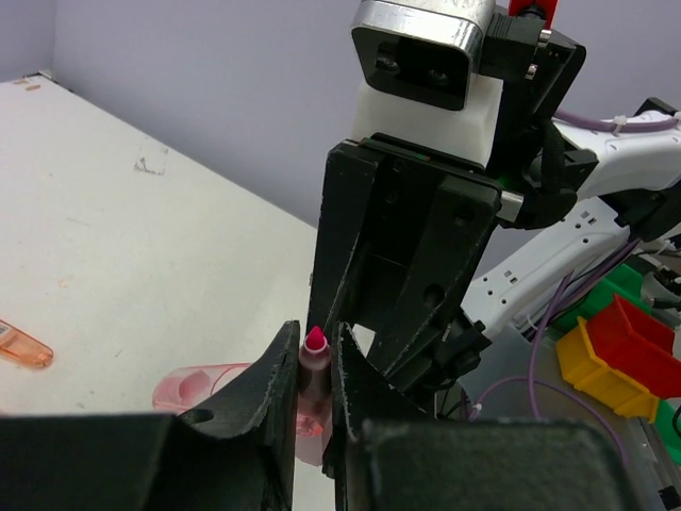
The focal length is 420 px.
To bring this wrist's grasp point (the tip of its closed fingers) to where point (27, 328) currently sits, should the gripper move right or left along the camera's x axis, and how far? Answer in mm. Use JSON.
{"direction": "left", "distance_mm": 305}

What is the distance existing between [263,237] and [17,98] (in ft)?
1.44

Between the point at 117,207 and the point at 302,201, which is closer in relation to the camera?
the point at 117,207

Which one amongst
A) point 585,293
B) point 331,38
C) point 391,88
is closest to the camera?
point 391,88

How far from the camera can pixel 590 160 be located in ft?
0.93

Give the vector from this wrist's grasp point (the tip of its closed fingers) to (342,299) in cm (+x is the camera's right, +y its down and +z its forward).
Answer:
(0.6, -0.8, 2.0)

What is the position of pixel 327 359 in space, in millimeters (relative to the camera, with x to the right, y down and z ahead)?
(-6, 30, 123)

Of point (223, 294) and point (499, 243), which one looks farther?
point (499, 243)

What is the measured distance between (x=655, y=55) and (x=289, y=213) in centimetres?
60.9

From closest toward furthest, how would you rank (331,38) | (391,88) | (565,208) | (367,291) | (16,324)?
(391,88) < (367,291) < (565,208) < (16,324) < (331,38)

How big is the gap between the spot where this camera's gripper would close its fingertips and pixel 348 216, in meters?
0.05

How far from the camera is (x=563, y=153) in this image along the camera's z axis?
254mm

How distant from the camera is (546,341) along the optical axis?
2.793 ft

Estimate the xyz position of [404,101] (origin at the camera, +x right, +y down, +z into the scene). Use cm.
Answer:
(2.3, -6.2, 16.3)

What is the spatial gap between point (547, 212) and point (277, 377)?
236 millimetres

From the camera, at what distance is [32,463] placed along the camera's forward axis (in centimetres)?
3.1

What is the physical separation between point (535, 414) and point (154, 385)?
548 millimetres

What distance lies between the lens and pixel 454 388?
62.0 cm

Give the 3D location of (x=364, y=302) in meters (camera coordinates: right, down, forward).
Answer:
(0.008, 0.021, 0.200)

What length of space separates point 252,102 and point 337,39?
0.604 feet

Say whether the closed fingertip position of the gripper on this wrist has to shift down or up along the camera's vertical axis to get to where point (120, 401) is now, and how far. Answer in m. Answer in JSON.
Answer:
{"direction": "down", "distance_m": 0.113}

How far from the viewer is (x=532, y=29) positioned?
12.7 cm

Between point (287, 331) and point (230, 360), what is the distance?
1.260 ft

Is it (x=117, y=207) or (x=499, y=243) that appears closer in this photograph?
(x=117, y=207)

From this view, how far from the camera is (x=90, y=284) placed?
46.8 centimetres

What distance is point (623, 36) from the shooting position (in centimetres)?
57.4

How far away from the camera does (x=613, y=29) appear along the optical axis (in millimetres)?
571
